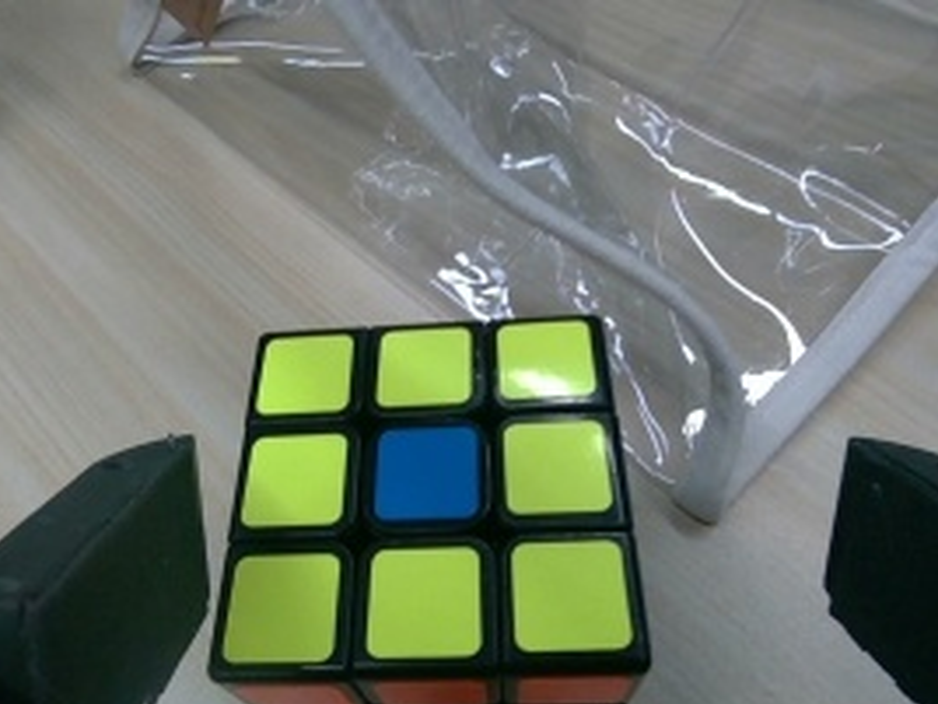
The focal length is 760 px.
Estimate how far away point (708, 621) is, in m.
0.150
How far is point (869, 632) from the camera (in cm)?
8.8
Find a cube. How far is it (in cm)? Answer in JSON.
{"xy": [432, 509], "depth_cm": 10.5}
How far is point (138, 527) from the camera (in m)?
0.075
